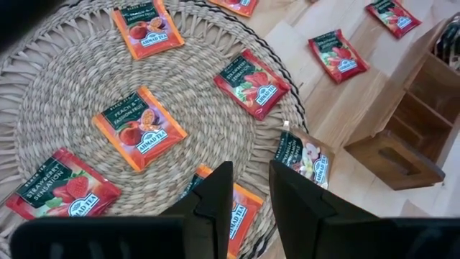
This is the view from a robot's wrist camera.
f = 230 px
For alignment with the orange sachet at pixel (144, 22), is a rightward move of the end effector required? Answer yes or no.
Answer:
no
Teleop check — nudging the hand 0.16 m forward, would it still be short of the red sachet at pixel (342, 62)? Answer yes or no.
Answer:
yes
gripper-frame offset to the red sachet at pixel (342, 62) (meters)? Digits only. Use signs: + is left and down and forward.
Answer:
-0.144, -0.036, 0.240
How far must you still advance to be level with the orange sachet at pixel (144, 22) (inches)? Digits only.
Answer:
8.7
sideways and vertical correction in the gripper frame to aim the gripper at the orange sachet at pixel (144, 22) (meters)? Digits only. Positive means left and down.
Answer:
0.119, -0.085
